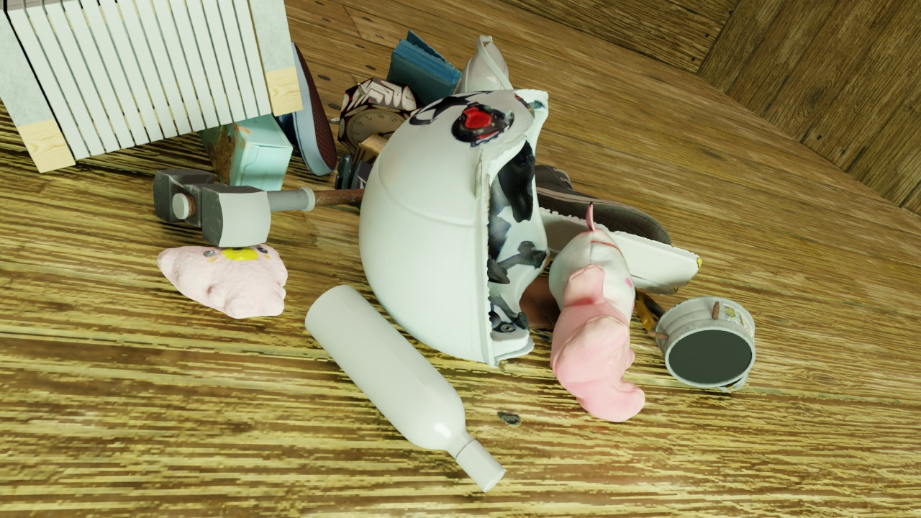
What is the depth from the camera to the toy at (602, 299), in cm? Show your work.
Edge pixels: (591, 203), (610, 421)
Physical size across the view ~ 21.9 cm
Apparent size = sqrt((610 - 591)**2 + (421 - 203)**2) = 219 px
Focal length ~ 660 px
Depth = focal length * physical size / apparent size = 660 * 21.9 / 219 = 66.0 cm
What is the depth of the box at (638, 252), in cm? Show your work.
Edge pixels: (544, 227), (697, 272)
Physical size across the view ~ 18.9 cm
Apparent size = sqrt((697 - 544)**2 + (272 - 227)**2) = 159 px
Depth = focal length * physical size / apparent size = 660 * 18.9 / 159 = 78.5 cm
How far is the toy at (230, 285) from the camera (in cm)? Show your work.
Edge pixels: (164, 276), (287, 272)
Physical size across the view ~ 10.0 cm
Apparent size = sqrt((287 - 164)**2 + (276 - 272)**2) = 123 px
Depth = focal length * physical size / apparent size = 660 * 10.0 / 123 = 53.7 cm
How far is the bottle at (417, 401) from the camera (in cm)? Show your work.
Edge pixels: (315, 299), (498, 481)
Physical size across the view ~ 19.8 cm
Apparent size = sqrt((498 - 315)**2 + (481 - 299)**2) = 258 px
Depth = focal length * physical size / apparent size = 660 * 19.8 / 258 = 50.7 cm
